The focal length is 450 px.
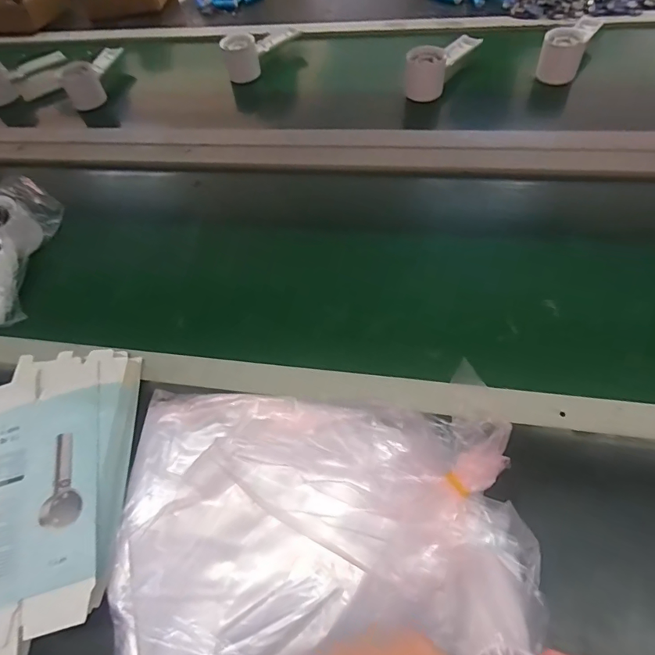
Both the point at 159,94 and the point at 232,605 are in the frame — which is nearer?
the point at 232,605

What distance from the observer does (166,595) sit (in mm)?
313

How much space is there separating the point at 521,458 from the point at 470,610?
12.6cm

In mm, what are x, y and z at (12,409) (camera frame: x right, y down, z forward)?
(-290, 76, 411)

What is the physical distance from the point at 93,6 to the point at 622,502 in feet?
3.96

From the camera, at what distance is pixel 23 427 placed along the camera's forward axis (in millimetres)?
401

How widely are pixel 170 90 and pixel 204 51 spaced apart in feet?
0.39

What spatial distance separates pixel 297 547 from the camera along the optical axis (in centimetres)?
32.7

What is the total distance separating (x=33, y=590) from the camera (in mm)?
335

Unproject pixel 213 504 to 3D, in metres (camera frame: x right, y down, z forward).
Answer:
(-0.089, 0.138, 0.348)

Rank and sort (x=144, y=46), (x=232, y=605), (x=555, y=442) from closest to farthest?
(x=232, y=605) → (x=555, y=442) → (x=144, y=46)

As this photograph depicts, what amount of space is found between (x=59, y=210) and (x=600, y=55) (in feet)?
2.99

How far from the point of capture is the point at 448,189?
526 mm

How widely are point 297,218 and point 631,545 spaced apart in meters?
0.44

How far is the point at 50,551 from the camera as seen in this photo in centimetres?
34.7

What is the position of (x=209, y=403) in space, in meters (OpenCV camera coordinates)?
(-0.105, 0.068, 0.397)

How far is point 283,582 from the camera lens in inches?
12.41

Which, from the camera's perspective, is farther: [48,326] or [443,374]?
[48,326]

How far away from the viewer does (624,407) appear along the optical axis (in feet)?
1.27

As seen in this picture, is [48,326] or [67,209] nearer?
[48,326]

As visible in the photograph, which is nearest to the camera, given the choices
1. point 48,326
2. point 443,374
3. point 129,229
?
point 443,374

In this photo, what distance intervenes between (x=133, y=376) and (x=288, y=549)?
22.3cm

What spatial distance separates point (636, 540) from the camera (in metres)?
0.33
